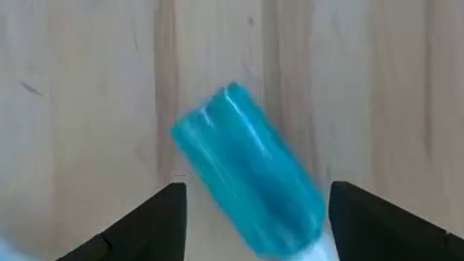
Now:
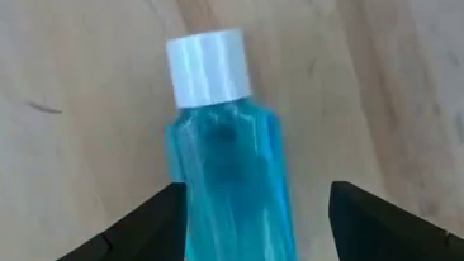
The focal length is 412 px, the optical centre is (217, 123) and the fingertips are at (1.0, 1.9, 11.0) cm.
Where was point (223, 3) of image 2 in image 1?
[185, 52]
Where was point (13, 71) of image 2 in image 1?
[17, 57]
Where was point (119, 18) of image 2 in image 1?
[109, 40]
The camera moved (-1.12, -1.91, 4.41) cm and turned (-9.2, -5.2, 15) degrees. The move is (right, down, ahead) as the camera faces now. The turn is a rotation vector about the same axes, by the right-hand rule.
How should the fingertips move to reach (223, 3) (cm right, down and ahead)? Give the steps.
Match in image 1: (185, 52)
Lens distortion: small
With the camera's turn undone = (185, 52) rotated by (9.2, 5.2, -15) degrees = (195, -11)
Parallax in x = 195 − 223 = -28 px
Pixels from centre = 195 − 217 = -22 px
Depth = (focal length × move right − pixels from centre × move ahead) / parallax = (412 × (-1.12) − (-22) × 4.41) / (-28) = (-461.44 − (-97.02)) / (-28) = -364.42 / (-28) = 13.0 cm
Right of the camera = (x − centre x) × depth / focal length = (223 − 217) × 13.0 / 412 = 0.2 cm
Down from the camera = (y − centre y) × depth / focal length = (3 − 123) × 13.0 / 412 = -3.8 cm
From the fingertips = (right, down, depth) − fingertips = (0.2, -3.8, 13.0) − (1.0, 1.9, 11.0) = (-0.8, -5.7, 2.0) cm
If I closed now, would that point be between the fingertips? no
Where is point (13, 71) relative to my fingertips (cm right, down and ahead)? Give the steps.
Match in image 1: (17, 57)
Lens distortion: small
With the camera's turn undone = (17, 57) rotated by (9.2, 5.2, -15) degrees = (38, 41)
Parallax in y = 41 − 71 = -30 px
Pixels from centre = 41 − 123 = -82 px
Depth = (focal length × move down − pixels from centre × move ahead) / parallax = (412 × (-1.91) − (-82) × 4.41) / (-30) = (-786.92 − (-361.62)) / (-30) = -425.3 / (-30) = 14.2 cm
Right of the camera = (x − centre x) × depth / focal length = (13 − 217) × 14.2 / 412 = -7.0 cm
Down from the camera = (y − centre y) × depth / focal length = (71 − 123) × 14.2 / 412 = -1.8 cm
From the fingertips = (right, down, depth) − fingertips = (-7.0, -1.8, 14.2) − (1.0, 1.9, 11.0) = (-8.0, -3.7, 3.2) cm
If I closed now, would that point be between the fingertips? no
